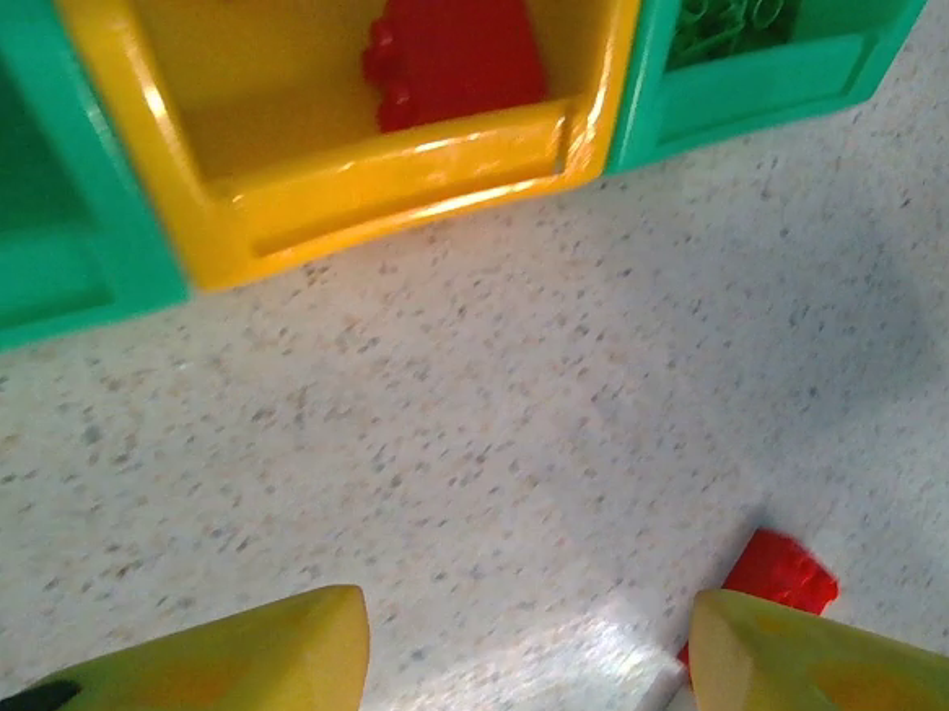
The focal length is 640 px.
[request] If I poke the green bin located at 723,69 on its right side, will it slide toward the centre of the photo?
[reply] yes
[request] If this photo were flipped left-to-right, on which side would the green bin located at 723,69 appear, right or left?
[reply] left
